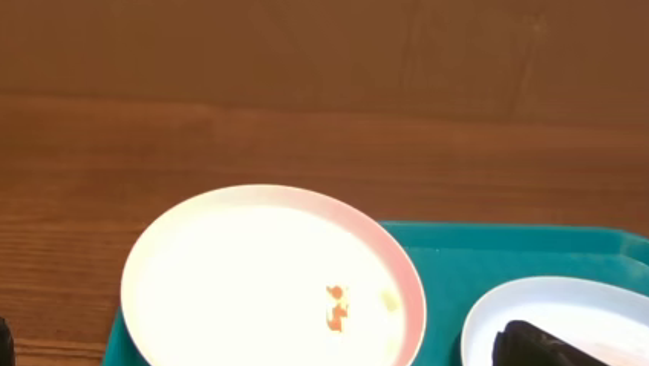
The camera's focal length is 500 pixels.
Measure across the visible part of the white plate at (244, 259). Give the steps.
True size ≈ 18.3 cm
Edge pixels: (121, 303), (424, 303)
Apparent size = 424 - 121 = 303 px
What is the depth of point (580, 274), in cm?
37.3
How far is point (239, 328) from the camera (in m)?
0.304
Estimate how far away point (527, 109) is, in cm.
62.1
